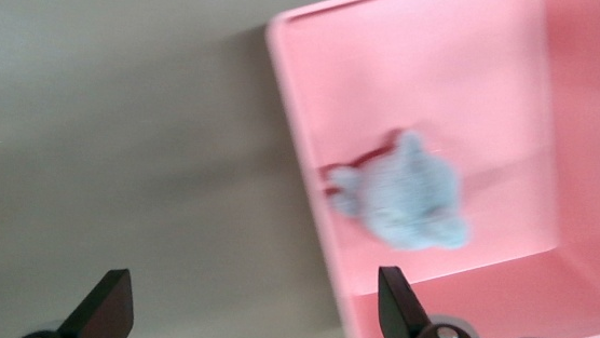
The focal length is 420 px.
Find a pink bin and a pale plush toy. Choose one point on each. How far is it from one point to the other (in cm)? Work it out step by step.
Pink bin: pixel (494, 55), depth ~ 36.6 cm
Pale plush toy: pixel (404, 193), depth ~ 34.4 cm
Gap in the image plane ~ 14.6 cm
Depth gap = 36.6 - 34.4 = 2.2 cm
Total distance = sqrt(gap in the image plane**2 + depth gap**2) = sqrt(14.6**2 + 2.2**2) = 14.8 cm
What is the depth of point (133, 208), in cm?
40.3
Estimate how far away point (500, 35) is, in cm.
36.0
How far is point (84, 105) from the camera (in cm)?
37.0
